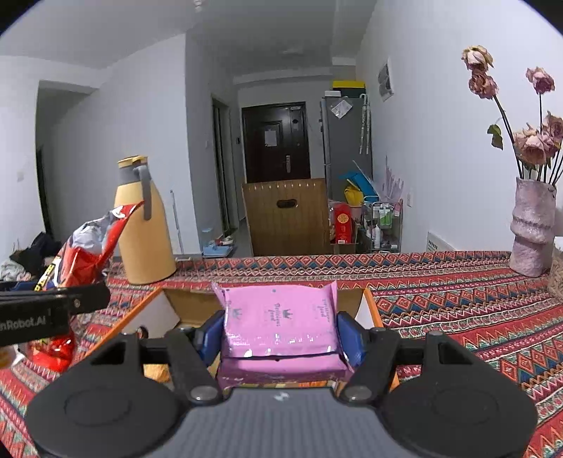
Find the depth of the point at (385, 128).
208.2 cm.
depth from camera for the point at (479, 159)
80.2 cm.
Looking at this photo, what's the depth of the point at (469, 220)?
94.5 cm.
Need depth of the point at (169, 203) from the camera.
273.6 cm.
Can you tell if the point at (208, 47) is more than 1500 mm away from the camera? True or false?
True.
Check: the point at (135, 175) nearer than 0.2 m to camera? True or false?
False.
